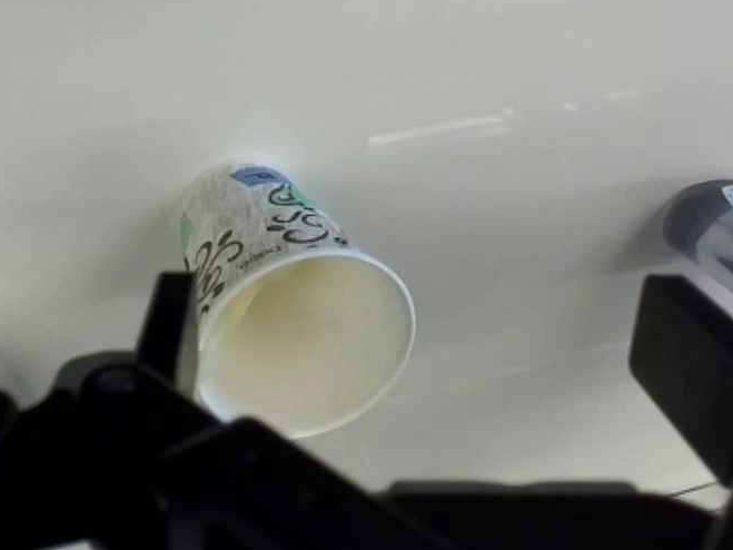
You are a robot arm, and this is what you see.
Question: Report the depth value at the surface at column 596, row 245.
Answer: The camera is 499 mm from the surface at column 596, row 245.

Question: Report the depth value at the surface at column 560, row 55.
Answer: The camera is 418 mm from the surface at column 560, row 55.

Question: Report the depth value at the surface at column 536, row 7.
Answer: The camera is 399 mm from the surface at column 536, row 7.

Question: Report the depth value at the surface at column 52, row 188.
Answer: The camera is 356 mm from the surface at column 52, row 188.

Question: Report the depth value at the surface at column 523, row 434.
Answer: The camera is 572 mm from the surface at column 523, row 434.

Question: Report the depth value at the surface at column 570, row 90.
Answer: The camera is 432 mm from the surface at column 570, row 90.

